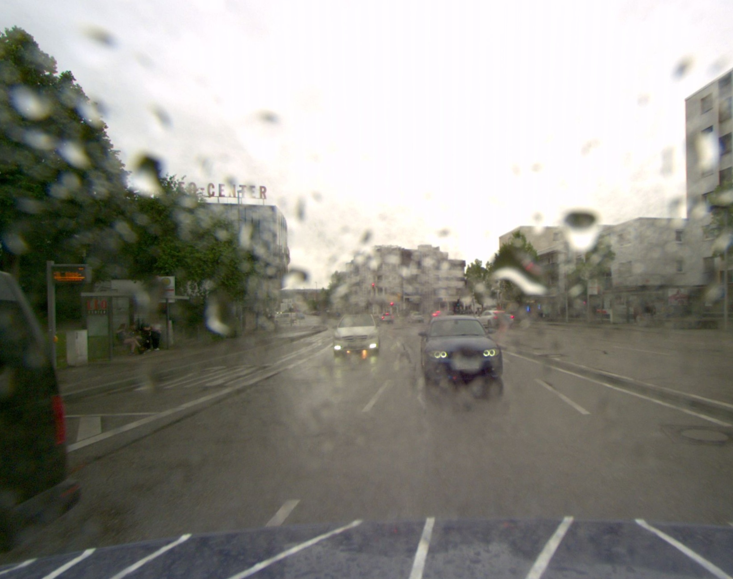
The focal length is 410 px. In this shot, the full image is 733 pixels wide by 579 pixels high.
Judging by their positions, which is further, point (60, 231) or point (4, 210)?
point (60, 231)

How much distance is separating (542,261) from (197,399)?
53912 mm

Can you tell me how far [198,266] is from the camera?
24.6 metres

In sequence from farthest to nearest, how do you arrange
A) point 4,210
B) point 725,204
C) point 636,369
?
point 4,210 → point 725,204 → point 636,369

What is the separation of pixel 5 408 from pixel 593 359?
489 inches

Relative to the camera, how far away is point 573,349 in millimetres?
13761

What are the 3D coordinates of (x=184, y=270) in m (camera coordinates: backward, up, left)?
(-24.65, 0.93, 9.70)

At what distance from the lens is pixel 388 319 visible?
57566 millimetres

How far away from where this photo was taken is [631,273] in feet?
112

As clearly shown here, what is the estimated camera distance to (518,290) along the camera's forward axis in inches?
1813

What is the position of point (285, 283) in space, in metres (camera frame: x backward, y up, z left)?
(-47.03, 0.52, 8.32)

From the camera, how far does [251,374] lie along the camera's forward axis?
41.1 feet

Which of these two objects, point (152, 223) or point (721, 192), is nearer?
point (721, 192)

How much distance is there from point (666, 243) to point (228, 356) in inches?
1427

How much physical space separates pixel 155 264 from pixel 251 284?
6.95 meters

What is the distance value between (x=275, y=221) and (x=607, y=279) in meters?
32.6

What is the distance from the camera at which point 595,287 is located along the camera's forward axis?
29.2 m

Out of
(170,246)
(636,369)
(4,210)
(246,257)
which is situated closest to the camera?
(636,369)

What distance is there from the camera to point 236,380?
11.5 meters

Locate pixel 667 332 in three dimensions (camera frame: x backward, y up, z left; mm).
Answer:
(-18355, -2153, -15244)

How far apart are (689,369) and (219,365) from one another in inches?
576

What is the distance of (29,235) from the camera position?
24.7 meters

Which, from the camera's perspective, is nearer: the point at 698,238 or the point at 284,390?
the point at 284,390
